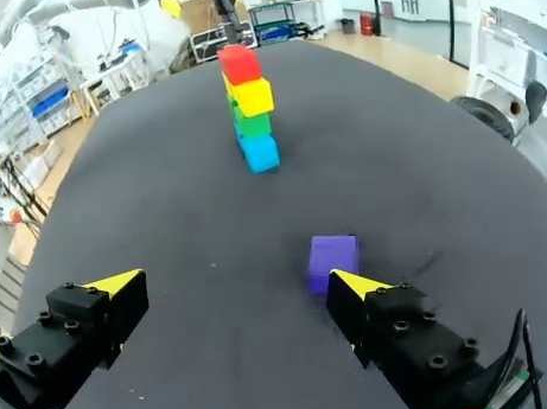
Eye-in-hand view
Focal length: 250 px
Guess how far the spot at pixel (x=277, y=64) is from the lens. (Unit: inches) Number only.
20.7
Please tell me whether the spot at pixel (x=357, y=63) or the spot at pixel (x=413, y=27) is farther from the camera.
spot at pixel (x=413, y=27)
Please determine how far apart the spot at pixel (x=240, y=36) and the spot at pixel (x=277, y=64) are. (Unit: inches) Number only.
86.2
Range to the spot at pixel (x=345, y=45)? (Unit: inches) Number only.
121.3
